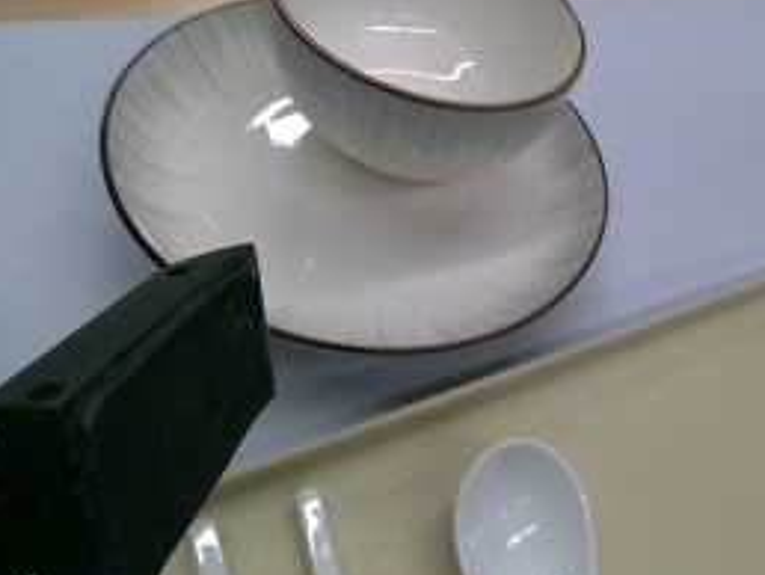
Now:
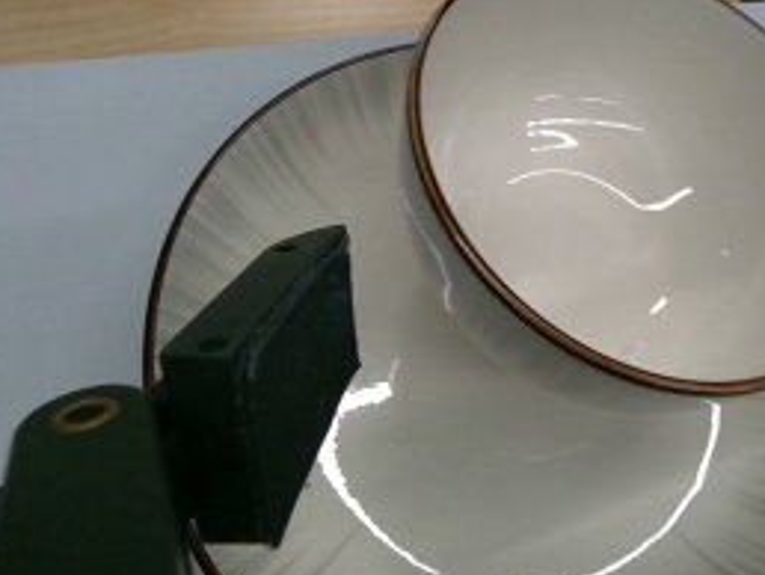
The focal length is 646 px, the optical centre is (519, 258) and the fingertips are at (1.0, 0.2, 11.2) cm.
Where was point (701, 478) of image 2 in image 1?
[510, 257]
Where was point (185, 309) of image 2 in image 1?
[126, 158]
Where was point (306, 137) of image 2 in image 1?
[211, 48]
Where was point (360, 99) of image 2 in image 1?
[251, 28]
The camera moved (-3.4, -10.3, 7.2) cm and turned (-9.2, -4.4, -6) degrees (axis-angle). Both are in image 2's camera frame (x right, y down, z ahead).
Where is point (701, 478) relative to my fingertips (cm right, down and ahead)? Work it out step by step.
In image 1: (510, 257)
Lens distortion: small
Corrected for the turn = (510, 257) rotated by (9.2, 4.4, 6) degrees = (566, 154)
Disparity in y = 154 - 478 = -324 px
Pixels from centre = 154 - 258 = -104 px
Depth = (focal length * move down - pixels from centre * move ahead) / disparity = (646 * (-10.3) - (-104) * 7.2) / (-324) = (-6653.8 - (-748.8)) / (-324) = -5905 / (-324) = 18.2 cm
Right of the camera = (x - centre x) * depth / focal length = (701 - 519) * 18.2 / 646 = 5.1 cm
Down from the camera = (y - centre y) * depth / focal length = (478 - 258) * 18.2 / 646 = 6.2 cm
From the fingertips = (right, down, depth) - fingertips = (5.1, 6.2, 18.2) - (1.0, 0.2, 11.2) = (4.1, 6.0, 7.0) cm
Would closing now pinch that exact spot? no
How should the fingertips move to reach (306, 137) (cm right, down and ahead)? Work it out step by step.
In image 1: (211, 48)
Lens distortion: small
Corrected for the turn = (211, 48) rotated by (9.2, 4.4, 6) degrees = (280, -95)
Disparity in y = -95 - 137 = -232 px
Pixels from centre = -95 - 258 = -353 px
Depth = (focal length * move down - pixels from centre * move ahead) / disparity = (646 * (-10.3) - (-353) * 7.2) / (-232) = (-6653.8 - (-2541.6)) / (-232) = -4112.2 / (-232) = 17.7 cm
Right of the camera = (x - centre x) * depth / focal length = (306 - 519) * 17.7 / 646 = -5.8 cm
Down from the camera = (y - centre y) * depth / focal length = (137 - 258) * 17.7 / 646 = -3.3 cm
From the fingertips = (right, down, depth) - fingertips = (-5.8, -3.3, 17.7) - (1.0, 0.2, 11.2) = (-6.8, -3.5, 6.5) cm
Would closing now pinch that exact spot? no
